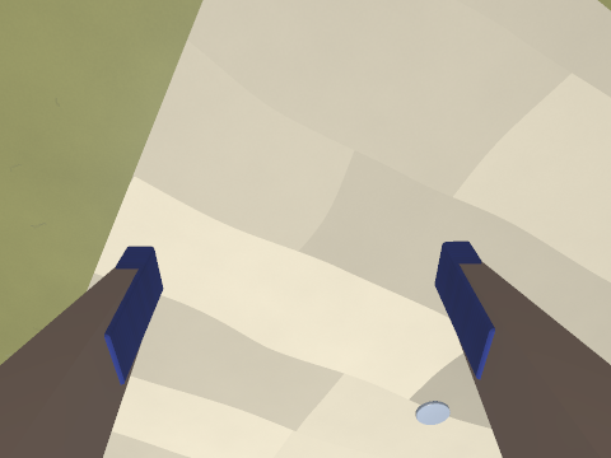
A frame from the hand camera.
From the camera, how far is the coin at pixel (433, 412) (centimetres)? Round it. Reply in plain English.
From where the picture was taken, the coin at pixel (433, 412) is about 24 cm away.
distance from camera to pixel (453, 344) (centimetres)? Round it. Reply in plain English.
The distance from the camera to pixel (453, 344) is 22 cm.
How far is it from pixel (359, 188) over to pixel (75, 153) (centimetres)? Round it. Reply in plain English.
The 3D distance between pixel (359, 188) and pixel (75, 153) comes to 11 cm.
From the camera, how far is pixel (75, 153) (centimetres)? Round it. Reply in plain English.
The range from the camera to pixel (75, 153) is 16 cm.
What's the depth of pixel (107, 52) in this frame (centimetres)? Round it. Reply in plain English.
The distance from the camera to pixel (107, 52) is 14 cm.
